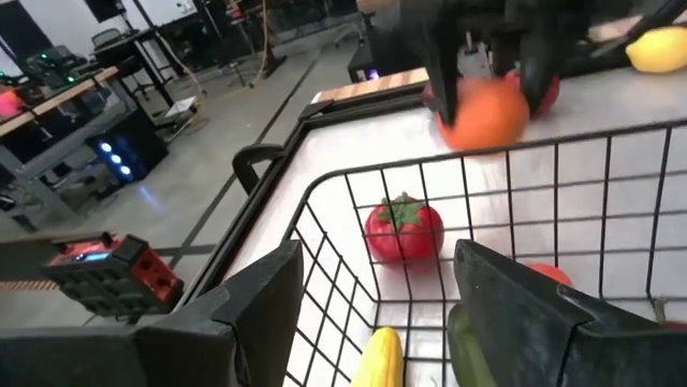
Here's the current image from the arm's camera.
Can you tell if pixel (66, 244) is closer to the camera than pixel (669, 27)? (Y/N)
N.
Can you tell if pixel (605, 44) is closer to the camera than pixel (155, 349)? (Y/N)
N.
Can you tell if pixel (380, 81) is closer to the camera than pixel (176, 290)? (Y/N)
Y.
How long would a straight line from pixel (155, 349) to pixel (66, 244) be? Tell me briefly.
The actual distance between pixel (155, 349) and pixel (66, 244) is close to 204.1 cm.
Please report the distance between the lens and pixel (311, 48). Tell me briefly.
Pixel (311, 48) lies at roughly 435.0 cm from the camera.
